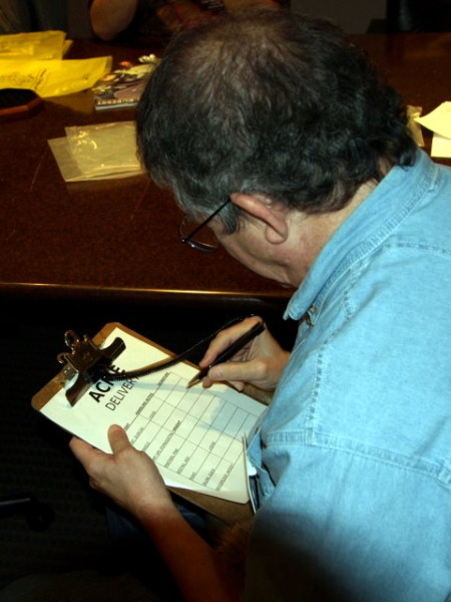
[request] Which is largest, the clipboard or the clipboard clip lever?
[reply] The clipboard.
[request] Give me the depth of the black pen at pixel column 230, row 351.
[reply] 46.7 inches.
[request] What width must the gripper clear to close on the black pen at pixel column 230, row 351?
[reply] 0.5 inches.
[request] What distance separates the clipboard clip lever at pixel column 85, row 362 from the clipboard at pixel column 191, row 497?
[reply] 8.2 inches.
